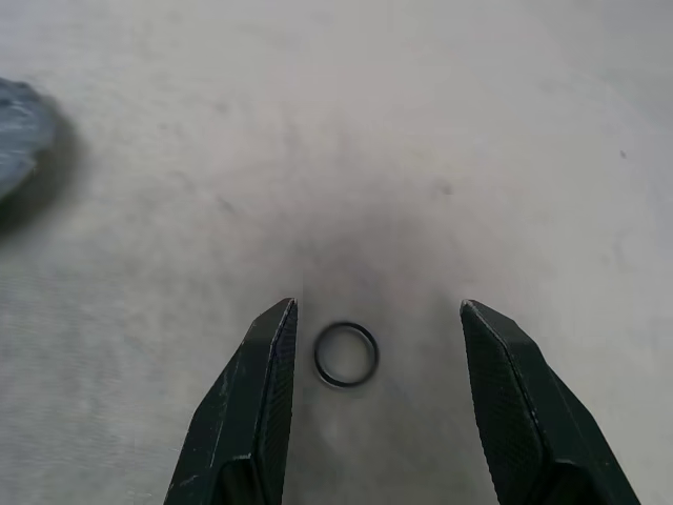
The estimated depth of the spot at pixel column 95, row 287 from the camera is 11 centimetres.
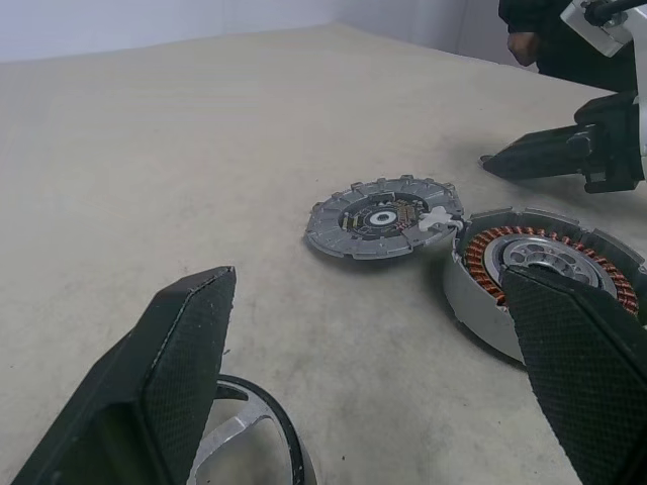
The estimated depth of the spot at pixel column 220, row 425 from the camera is 13 centimetres.
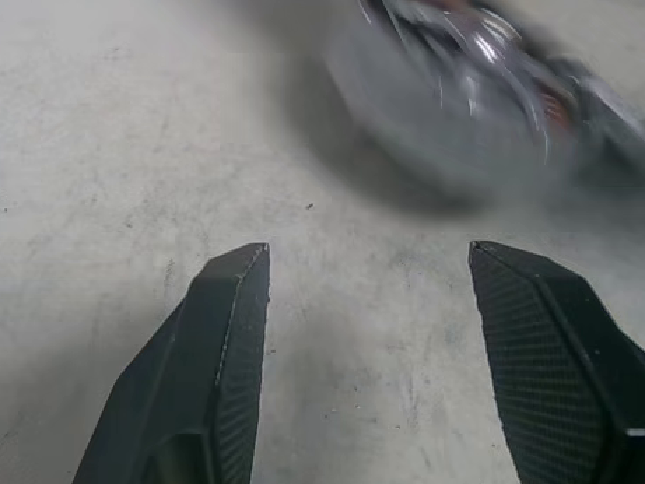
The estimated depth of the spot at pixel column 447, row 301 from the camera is 15 centimetres.
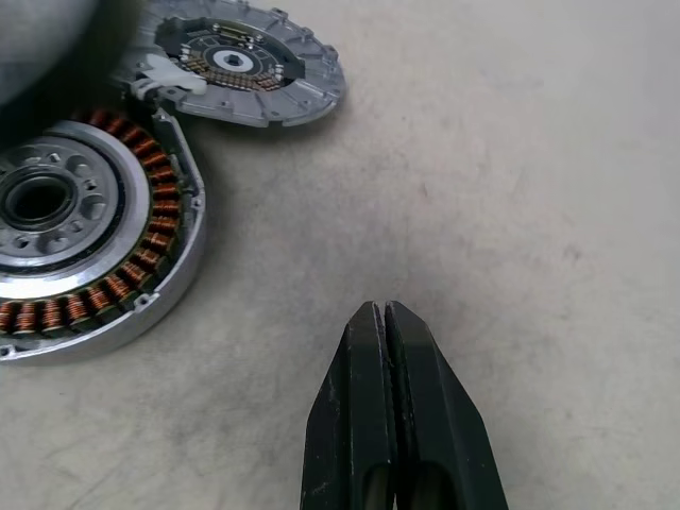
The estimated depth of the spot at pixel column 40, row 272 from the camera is 10 centimetres.
